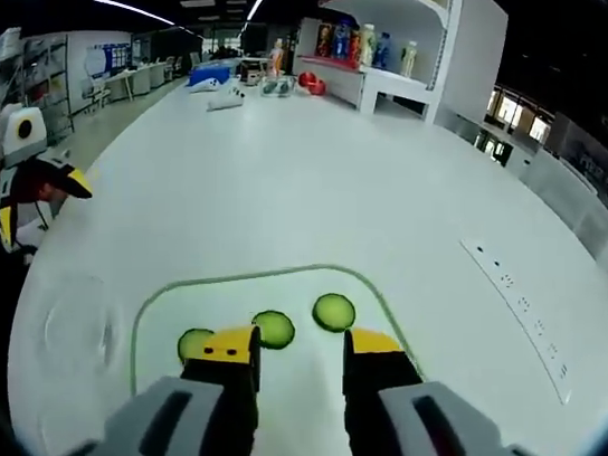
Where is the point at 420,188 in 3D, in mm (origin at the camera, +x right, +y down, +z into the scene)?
(196, -65, 358)

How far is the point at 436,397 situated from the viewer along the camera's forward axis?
0.163 feet

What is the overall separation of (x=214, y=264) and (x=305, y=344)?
0.107 meters

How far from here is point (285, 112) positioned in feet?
1.961

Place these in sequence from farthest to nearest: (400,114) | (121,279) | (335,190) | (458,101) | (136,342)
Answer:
(458,101) > (400,114) > (335,190) > (121,279) > (136,342)

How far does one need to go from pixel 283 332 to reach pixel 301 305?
2.9 centimetres

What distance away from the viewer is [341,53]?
0.812 meters

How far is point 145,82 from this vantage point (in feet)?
13.991

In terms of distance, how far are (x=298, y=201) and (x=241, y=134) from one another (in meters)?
0.245

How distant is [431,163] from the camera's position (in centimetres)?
45.9

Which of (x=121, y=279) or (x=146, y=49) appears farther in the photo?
(x=146, y=49)

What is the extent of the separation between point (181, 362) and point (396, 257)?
0.218 metres

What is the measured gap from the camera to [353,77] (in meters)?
0.698

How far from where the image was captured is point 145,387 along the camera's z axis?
0.342ft

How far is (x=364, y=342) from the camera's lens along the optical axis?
0.327 feet

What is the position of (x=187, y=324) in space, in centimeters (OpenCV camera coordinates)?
(-8.6, 7.3, 14.8)

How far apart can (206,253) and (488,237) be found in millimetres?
384

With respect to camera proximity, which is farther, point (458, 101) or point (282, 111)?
point (458, 101)

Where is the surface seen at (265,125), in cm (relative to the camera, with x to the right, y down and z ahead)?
(-8.7, -22.8, 48.7)

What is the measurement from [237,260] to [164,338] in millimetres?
96

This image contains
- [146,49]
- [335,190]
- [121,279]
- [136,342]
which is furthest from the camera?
[146,49]

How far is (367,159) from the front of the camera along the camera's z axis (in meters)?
0.412

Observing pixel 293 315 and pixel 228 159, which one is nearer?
pixel 293 315
